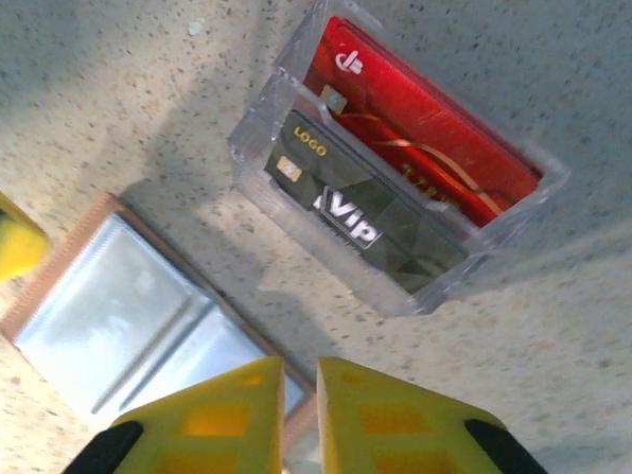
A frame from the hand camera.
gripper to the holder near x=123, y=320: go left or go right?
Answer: left
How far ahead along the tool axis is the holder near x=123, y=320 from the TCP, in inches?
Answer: approx. 4.0 in
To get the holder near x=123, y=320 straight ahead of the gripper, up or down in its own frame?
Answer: down
